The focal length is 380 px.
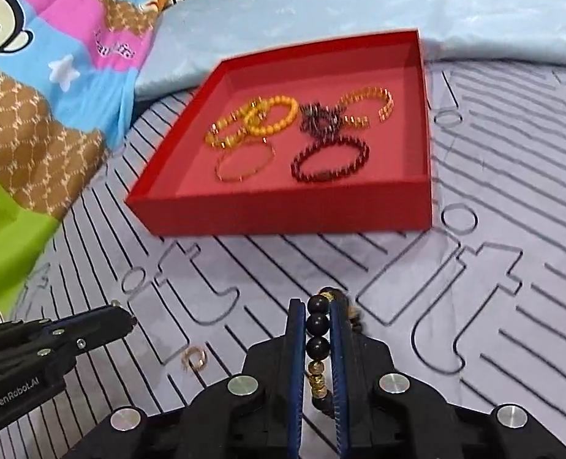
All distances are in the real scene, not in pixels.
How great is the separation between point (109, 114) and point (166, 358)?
0.399 meters

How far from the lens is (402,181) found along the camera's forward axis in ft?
0.695

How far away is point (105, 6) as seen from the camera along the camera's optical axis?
583 millimetres

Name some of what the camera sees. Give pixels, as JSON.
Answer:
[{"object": "dark bead bracelet", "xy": [317, 335]}]

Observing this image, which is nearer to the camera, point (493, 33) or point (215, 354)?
point (215, 354)

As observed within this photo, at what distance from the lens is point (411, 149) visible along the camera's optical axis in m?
0.298

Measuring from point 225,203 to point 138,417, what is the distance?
206 millimetres

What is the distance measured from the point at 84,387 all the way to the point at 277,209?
0.691ft

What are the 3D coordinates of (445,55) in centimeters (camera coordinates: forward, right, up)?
(35.7, 17.5, 19.1)

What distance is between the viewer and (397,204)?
9.03 inches

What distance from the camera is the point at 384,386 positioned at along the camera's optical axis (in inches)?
3.00

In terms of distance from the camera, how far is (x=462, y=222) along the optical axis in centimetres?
23.9

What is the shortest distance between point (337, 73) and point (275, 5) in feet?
0.848

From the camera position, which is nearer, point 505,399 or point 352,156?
point 505,399

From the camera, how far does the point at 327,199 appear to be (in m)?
0.238

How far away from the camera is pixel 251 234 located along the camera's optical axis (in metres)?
0.293

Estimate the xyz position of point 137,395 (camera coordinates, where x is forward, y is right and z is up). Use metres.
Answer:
(0.239, -0.106, -0.118)

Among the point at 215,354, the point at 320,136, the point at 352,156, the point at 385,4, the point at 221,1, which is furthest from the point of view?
the point at 221,1
